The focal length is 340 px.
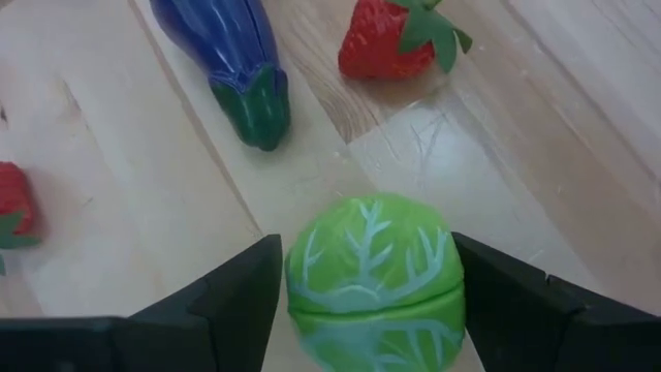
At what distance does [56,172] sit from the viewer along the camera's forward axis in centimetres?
14.2

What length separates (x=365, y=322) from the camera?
7.9 cm

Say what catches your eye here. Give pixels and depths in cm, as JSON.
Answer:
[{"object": "blue eggplant", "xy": [232, 62], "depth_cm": 10.7}, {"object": "green cabbage", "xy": [374, 274], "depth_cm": 8.0}, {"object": "strawberry", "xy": [392, 41], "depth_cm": 10.4}]

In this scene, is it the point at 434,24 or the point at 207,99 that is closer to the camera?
the point at 434,24

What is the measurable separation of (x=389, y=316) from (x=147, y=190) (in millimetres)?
109

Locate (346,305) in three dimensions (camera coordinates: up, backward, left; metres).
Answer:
(-0.028, -0.080, -0.004)

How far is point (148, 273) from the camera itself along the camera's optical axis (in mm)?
133

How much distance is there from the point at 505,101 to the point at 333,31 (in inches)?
2.76

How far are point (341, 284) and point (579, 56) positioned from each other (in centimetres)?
11.7

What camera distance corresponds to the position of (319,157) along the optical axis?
4.98 inches

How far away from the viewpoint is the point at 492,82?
0.398 ft

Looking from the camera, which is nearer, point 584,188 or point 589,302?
point 589,302

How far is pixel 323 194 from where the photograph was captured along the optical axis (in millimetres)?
124

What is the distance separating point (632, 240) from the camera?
0.355 ft

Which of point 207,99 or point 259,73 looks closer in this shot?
point 259,73

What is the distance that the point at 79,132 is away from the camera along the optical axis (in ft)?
0.470

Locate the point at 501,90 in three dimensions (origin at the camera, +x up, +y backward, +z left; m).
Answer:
(0.035, -0.120, -0.061)

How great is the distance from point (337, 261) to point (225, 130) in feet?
0.258
